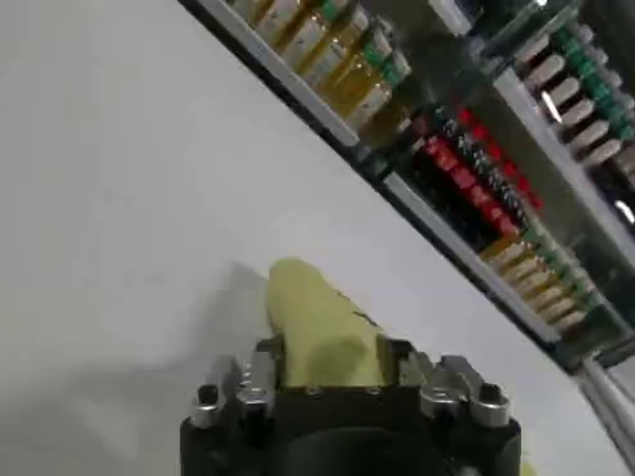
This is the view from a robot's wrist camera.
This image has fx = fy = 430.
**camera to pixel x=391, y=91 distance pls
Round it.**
Looks like 1.07 meters.

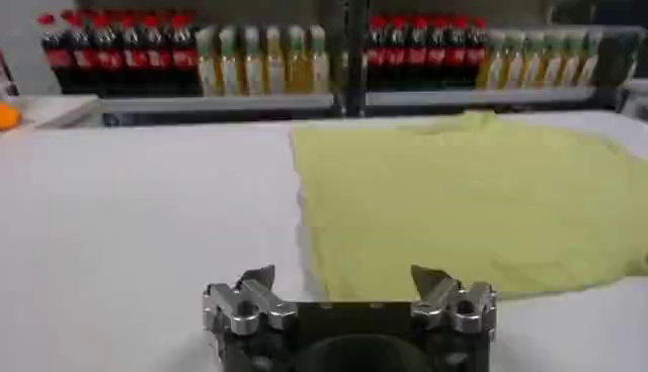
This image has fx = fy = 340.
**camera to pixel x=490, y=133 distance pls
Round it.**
Looks like 0.60 meters.

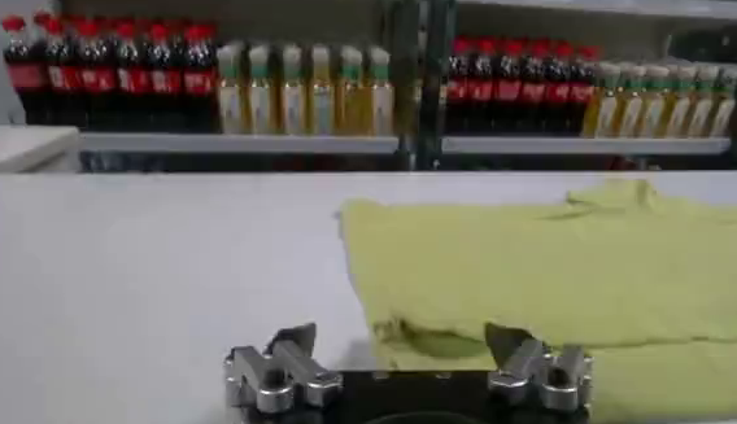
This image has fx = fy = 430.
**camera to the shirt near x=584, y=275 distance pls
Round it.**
Looks like 0.36 meters.

